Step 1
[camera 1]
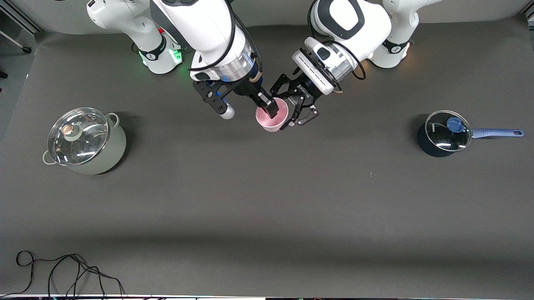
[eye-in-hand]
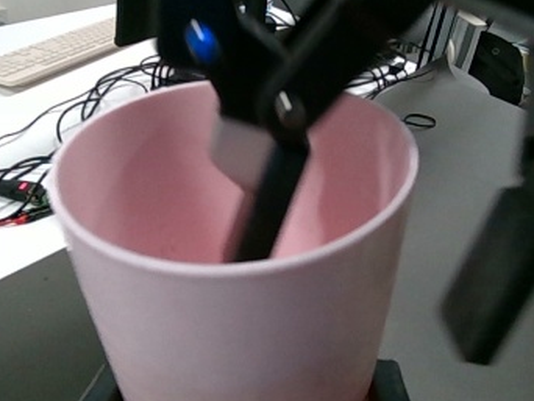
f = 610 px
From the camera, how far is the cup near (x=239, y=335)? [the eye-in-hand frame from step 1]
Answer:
That's 9.5 cm.
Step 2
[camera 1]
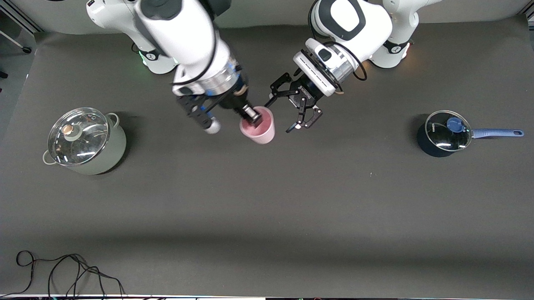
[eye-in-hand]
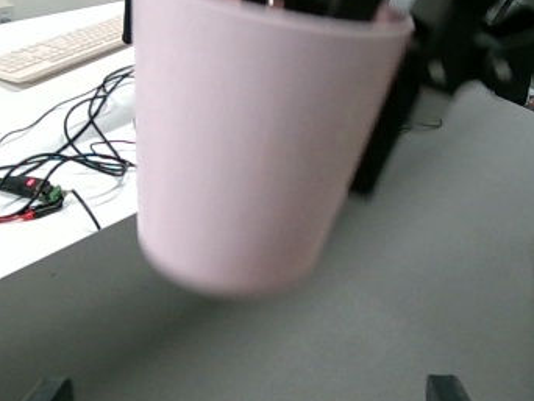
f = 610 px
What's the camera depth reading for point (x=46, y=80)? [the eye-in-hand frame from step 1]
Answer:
Point (x=46, y=80) sits about 114.2 cm away.
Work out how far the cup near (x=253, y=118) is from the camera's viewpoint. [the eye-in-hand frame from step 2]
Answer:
Its depth is about 16.5 cm.
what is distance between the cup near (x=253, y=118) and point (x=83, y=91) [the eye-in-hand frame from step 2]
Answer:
Estimated: 101.8 cm.
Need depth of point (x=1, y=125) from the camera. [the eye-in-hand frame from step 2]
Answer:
Roughly 98.3 cm.
